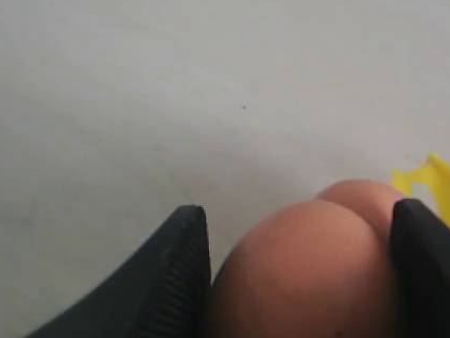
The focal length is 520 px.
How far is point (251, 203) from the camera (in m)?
0.23
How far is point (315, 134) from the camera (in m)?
0.25
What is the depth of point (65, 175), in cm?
25.6
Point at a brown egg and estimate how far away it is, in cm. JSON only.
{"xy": [306, 297], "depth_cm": 9.3}
